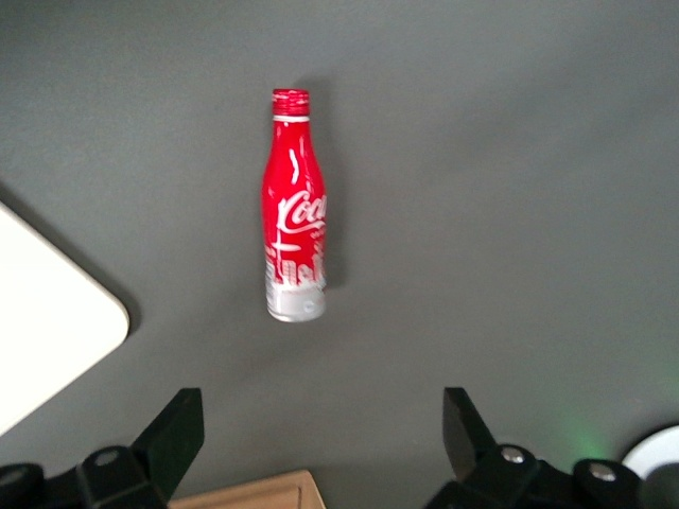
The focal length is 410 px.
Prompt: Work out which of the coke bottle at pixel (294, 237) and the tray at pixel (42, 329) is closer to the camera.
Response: The coke bottle

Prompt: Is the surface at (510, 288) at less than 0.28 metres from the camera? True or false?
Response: False

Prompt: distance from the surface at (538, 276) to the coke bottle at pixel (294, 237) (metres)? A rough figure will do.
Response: 0.25 metres

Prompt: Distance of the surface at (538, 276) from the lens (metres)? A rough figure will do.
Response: 0.41 metres

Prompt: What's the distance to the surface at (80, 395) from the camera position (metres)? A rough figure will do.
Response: 0.42 metres

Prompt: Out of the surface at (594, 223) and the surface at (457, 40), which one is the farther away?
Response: The surface at (594, 223)

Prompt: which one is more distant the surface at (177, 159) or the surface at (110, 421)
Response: The surface at (110, 421)

